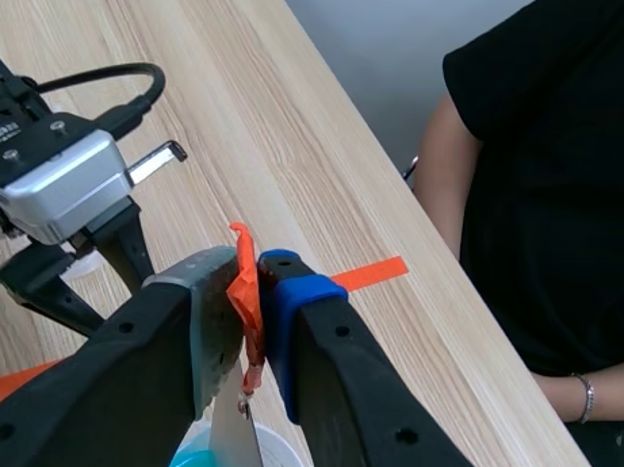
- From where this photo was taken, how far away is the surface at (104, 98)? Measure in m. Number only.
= 0.526
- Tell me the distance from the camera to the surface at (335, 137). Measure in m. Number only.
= 0.604
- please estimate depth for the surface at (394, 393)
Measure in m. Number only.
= 0.072
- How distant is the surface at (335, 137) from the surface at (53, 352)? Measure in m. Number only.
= 0.368
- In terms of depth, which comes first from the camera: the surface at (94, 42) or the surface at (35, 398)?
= surface at (35, 398)
